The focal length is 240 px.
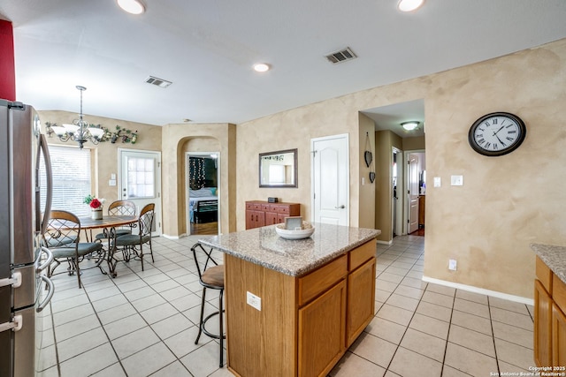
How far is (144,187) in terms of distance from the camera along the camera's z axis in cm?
557

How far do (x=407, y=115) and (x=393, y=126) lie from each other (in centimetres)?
81

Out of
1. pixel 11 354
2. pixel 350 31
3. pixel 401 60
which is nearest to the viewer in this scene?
pixel 11 354

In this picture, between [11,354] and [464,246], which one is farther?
[464,246]

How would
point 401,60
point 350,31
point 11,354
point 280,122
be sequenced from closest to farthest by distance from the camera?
point 11,354
point 350,31
point 401,60
point 280,122

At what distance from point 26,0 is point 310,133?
3485 mm

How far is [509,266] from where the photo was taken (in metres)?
2.63

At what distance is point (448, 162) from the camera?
296 cm

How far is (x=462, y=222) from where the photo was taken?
290 cm

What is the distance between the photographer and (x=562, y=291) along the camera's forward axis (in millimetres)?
1205

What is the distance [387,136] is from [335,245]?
13.4 ft

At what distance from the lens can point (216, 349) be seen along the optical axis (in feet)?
6.31

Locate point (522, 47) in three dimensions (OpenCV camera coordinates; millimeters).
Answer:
(2430, -1437, 2453)

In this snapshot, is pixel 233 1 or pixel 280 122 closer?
pixel 233 1

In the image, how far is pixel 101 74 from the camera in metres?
3.00

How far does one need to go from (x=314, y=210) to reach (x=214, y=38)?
2968 mm

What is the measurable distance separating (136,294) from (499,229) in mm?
4194

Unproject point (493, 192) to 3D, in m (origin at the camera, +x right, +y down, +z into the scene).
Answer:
(2.35, 0.04, 2.70)

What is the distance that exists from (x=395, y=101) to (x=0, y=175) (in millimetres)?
3811

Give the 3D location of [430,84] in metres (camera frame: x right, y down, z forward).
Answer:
(1.87, -1.32, 3.06)

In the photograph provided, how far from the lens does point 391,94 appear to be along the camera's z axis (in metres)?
3.36

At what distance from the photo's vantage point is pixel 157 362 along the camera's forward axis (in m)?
1.78

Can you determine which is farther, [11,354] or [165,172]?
[165,172]
